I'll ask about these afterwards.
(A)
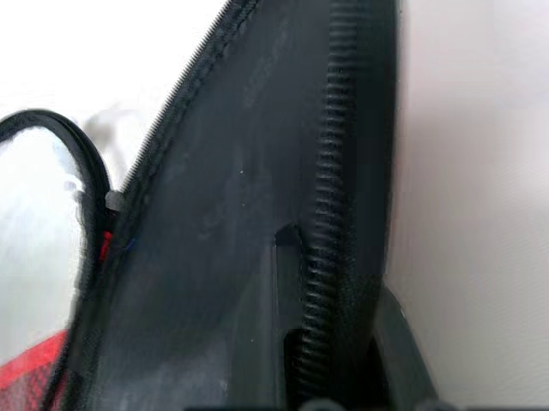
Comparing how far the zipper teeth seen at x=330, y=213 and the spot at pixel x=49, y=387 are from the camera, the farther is the spot at pixel x=49, y=387.
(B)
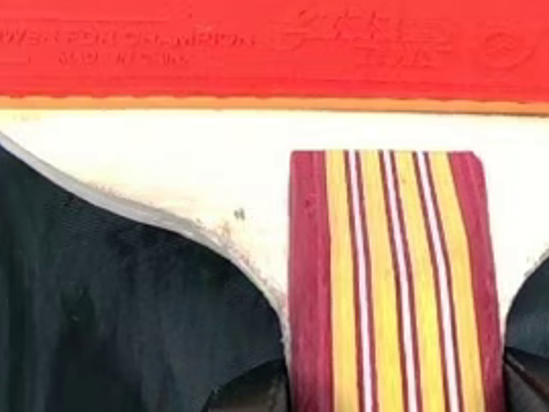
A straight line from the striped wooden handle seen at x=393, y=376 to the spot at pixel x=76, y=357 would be 5 centimeters long.
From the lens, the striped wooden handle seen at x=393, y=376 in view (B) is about 8 centimeters away.
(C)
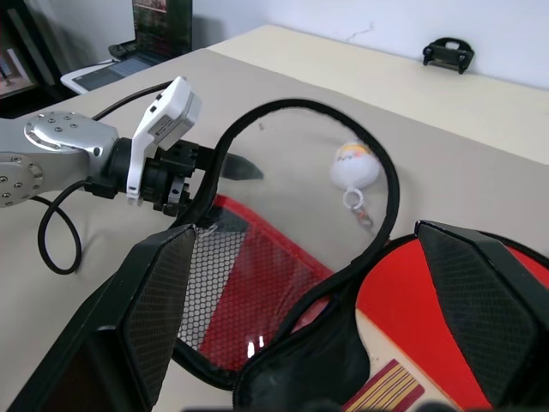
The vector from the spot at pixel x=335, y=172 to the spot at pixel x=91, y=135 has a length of 23 centimeters.
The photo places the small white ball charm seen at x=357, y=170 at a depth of 35 centimeters.
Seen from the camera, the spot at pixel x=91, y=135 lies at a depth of 27 centimeters.
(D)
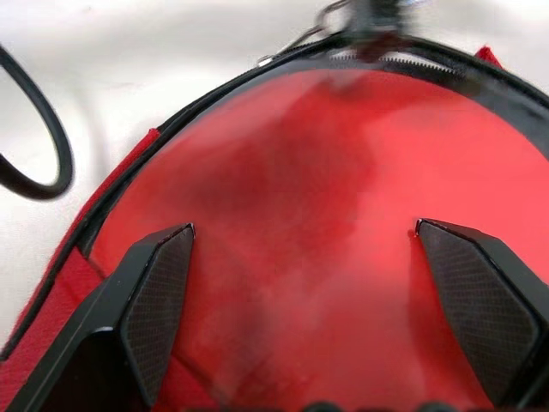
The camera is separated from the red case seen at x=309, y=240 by 10 centimeters.
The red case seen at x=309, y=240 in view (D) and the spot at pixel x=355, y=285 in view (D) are 2 centimeters apart.
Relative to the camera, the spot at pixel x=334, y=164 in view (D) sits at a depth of 11 centimeters.
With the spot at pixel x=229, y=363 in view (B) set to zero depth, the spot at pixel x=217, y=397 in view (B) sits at -3 centimeters.
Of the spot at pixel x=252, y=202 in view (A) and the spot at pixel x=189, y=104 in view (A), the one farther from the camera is the spot at pixel x=189, y=104 in view (A).
